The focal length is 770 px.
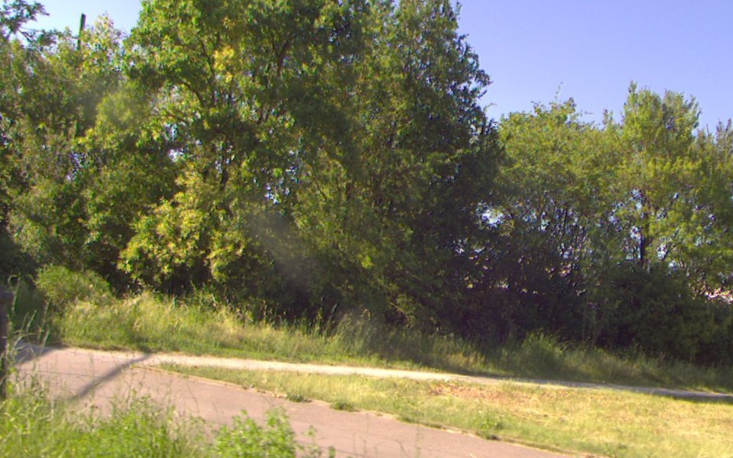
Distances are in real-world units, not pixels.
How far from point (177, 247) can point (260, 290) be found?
223 cm

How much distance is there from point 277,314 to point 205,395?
9.58 m

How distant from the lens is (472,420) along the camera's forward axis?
9.35m

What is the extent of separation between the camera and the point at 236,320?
18.0 meters

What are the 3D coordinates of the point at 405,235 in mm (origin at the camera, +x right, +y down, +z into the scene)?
(1171, 197, 23030)

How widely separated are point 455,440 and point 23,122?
19265mm

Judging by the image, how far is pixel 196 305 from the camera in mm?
18578

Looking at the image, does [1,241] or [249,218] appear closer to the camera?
[249,218]

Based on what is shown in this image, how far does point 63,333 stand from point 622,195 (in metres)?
24.3

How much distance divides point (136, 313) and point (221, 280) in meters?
2.10

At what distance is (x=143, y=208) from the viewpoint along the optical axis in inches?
837

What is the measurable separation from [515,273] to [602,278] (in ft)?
10.6

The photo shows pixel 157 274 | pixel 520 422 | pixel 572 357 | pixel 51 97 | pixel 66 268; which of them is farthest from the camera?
pixel 51 97

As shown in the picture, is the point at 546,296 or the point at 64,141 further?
the point at 546,296

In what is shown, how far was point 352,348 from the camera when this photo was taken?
58.2ft

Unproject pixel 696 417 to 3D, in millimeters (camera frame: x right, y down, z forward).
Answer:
(6214, 3369, 13654)

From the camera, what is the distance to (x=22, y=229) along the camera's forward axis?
20.7 metres

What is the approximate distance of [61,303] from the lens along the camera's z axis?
16870 millimetres

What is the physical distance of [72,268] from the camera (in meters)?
19.8

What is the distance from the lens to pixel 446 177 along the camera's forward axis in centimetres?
2646

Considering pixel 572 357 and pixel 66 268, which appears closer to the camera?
pixel 66 268

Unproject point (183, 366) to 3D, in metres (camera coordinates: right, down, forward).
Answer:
(-2.79, 2.05, 12.01)

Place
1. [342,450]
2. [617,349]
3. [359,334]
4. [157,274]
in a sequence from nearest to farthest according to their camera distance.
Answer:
[342,450] < [359,334] < [157,274] < [617,349]
